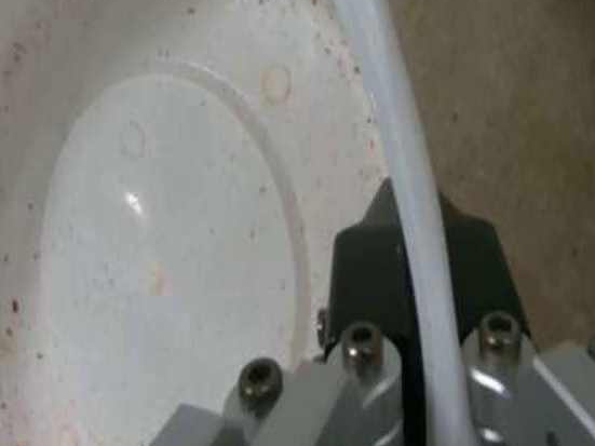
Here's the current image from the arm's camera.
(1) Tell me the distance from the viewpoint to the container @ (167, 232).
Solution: The container @ (167, 232) sits about 20.3 centimeters away.
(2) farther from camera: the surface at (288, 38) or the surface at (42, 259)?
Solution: the surface at (42, 259)
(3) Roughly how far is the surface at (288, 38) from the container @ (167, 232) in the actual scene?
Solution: My estimate is 7.0 centimeters.
